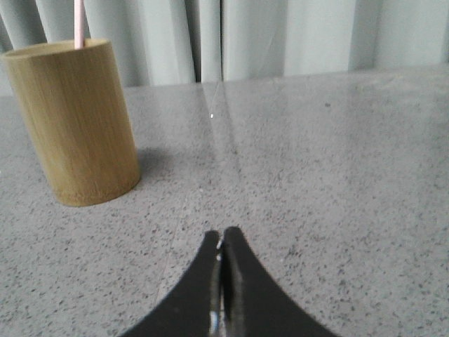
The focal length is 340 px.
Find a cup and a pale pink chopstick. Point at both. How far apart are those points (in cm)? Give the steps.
Cup: pixel (67, 88), depth ≈ 25.4 cm
Pale pink chopstick: pixel (78, 29), depth ≈ 30.1 cm
Offset in the image plane ≈ 6.1 cm
Depth offset = 30.1 − 25.4 = 4.7 cm
Total distance = √(offset in the image plane² + depth offset²) = √(6.1² + 4.7²) = 7.7 cm
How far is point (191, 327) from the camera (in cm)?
6.2
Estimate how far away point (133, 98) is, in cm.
60.0
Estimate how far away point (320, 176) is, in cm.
31.0
